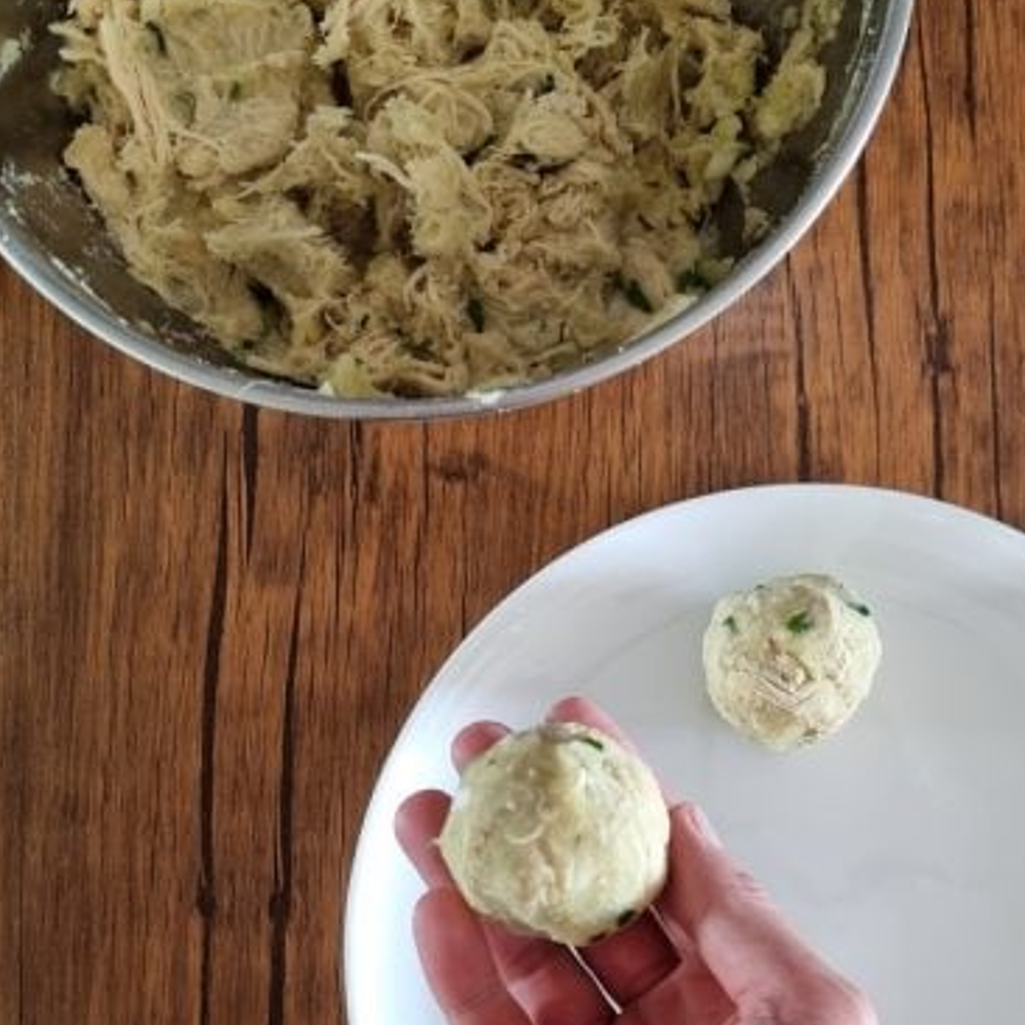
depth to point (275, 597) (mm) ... 527
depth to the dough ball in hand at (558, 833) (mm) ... 451
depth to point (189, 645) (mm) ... 527
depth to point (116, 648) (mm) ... 527
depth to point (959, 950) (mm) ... 516
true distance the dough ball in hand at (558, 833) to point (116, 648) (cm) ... 13.8
